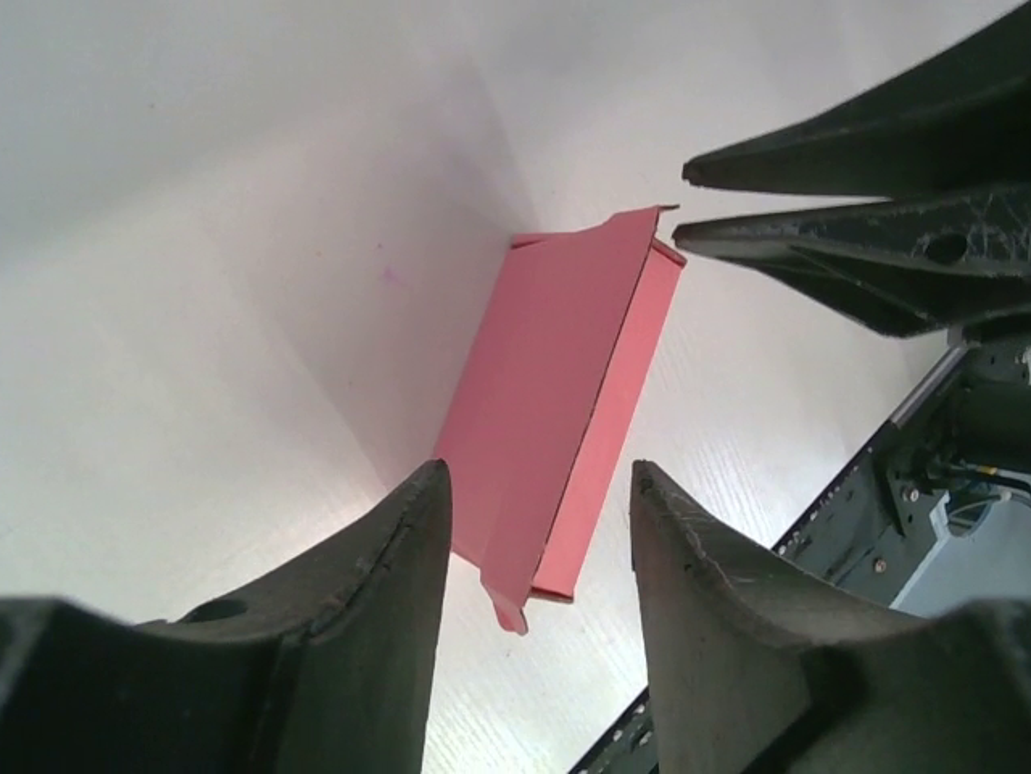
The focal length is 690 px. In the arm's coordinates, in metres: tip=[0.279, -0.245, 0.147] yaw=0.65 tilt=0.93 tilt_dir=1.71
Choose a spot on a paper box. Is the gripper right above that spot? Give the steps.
Paper box: at (545, 399)
Spot straight below the gripper: (344, 404)
Error right in the image: about 0.045 m
Error up in the image: about 0.006 m
Image right, in the arm's axes = (cos(yaw), sin(yaw)) = (cos(0.65), sin(0.65)) = (0.796, 0.605)
Image up, in the arm's axes = (-sin(yaw), cos(yaw)) = (-0.605, 0.796)
Move = error right * image right + error up * image up = 0.045 * (0.796, 0.605) + 0.006 * (-0.605, 0.796) = (0.032, 0.032) m
New position = tip + move = (0.279, -0.245) + (0.032, 0.032) = (0.311, -0.213) m
Distance to move = sqrt(0.032^2 + 0.032^2) = 0.045 m
Lined up (within 0.02 m)? 0.045 >= 0.02, so no
